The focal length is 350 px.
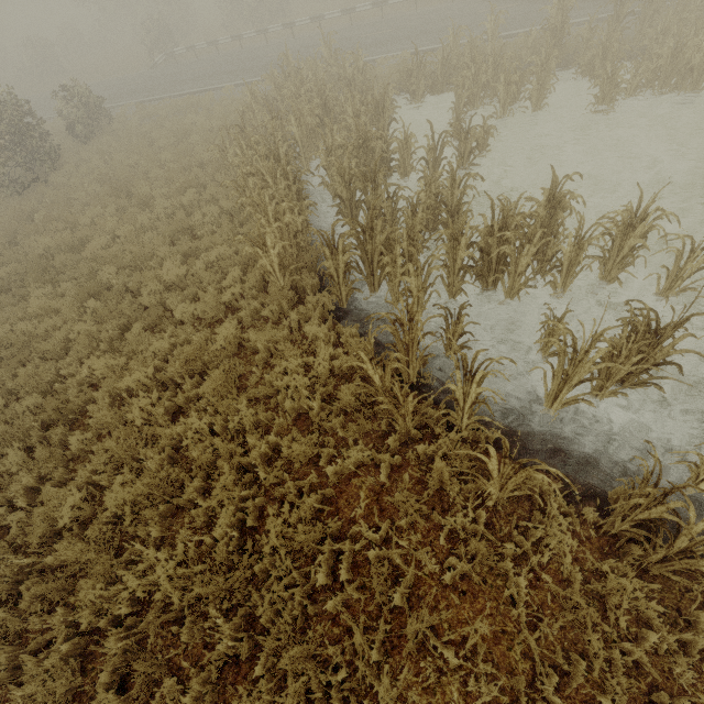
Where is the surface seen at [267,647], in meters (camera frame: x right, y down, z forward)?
(-0.92, 3.24, 3.87)

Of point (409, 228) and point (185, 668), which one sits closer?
point (185, 668)

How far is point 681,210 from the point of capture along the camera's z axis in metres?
7.63

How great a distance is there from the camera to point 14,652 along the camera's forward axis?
14.1ft

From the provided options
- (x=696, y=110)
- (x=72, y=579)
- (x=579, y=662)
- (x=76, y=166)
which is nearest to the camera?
(x=579, y=662)

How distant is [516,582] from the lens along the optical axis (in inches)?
150

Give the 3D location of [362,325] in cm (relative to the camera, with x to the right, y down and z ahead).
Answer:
(20, -52, 682)

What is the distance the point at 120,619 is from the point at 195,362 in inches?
151

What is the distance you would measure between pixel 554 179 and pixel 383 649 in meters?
7.11

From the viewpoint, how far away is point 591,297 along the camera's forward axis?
6.49m

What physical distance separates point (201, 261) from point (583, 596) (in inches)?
359

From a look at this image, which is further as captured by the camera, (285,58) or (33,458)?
(285,58)

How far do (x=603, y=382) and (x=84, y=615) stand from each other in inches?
270

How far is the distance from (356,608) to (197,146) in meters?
15.2

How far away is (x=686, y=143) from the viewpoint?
901cm

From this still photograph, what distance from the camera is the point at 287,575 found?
14.3 ft

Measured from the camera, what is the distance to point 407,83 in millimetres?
12922

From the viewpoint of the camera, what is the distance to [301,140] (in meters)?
10.6

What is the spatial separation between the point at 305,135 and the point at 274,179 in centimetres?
352

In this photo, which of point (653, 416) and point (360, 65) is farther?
point (360, 65)

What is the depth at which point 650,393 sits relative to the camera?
5.14m

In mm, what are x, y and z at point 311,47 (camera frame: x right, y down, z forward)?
(-2215, -16782, 19422)

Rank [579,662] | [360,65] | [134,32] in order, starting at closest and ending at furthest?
[579,662], [360,65], [134,32]
